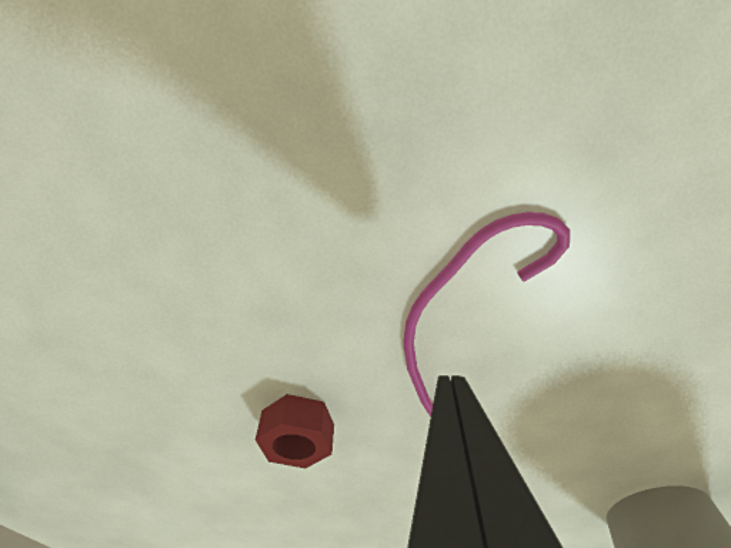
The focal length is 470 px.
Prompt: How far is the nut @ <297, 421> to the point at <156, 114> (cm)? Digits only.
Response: 11.1

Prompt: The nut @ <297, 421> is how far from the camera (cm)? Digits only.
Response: 17.0

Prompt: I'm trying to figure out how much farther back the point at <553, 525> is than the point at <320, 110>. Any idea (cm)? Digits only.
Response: 12.2

